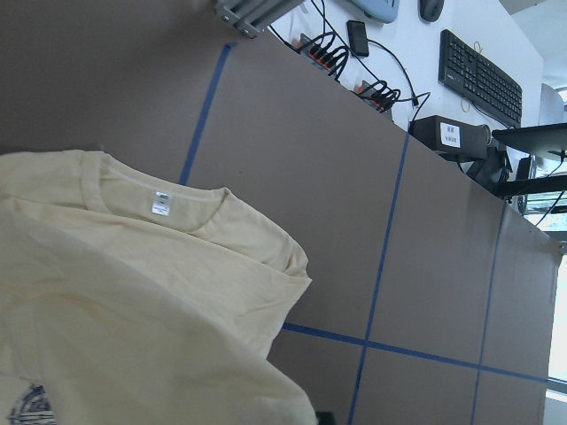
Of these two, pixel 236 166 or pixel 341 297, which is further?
pixel 341 297

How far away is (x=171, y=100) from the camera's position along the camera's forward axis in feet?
1.656

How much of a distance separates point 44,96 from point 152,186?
142mm

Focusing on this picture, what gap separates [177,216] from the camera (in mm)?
502

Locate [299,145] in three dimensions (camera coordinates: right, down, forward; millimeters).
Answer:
(24, -106, 627)

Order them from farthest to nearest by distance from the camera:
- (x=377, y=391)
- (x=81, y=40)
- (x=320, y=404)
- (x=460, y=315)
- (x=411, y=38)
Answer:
(x=411, y=38) → (x=460, y=315) → (x=377, y=391) → (x=320, y=404) → (x=81, y=40)

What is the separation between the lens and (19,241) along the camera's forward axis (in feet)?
1.151

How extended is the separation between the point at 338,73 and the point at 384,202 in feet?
0.873

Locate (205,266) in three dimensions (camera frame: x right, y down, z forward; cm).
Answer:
(-9.9, 6.4, 51.8)

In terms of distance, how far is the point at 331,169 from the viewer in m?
0.668

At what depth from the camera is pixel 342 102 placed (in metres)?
0.688

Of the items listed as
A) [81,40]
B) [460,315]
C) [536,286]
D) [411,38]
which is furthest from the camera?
[536,286]

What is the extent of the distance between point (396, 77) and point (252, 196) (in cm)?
55.8

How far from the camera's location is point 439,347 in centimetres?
83.4

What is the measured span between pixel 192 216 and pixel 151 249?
6.6cm

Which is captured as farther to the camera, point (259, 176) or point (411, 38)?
point (411, 38)

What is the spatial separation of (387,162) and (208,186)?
1.205 ft

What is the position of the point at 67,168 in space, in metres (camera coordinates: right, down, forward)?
(-0.226, -0.048, 0.430)

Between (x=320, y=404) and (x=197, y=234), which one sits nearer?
(x=197, y=234)

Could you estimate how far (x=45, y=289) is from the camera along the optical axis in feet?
1.169

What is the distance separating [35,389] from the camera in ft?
1.326

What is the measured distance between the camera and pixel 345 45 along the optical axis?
2.591 ft

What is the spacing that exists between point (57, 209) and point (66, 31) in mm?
190
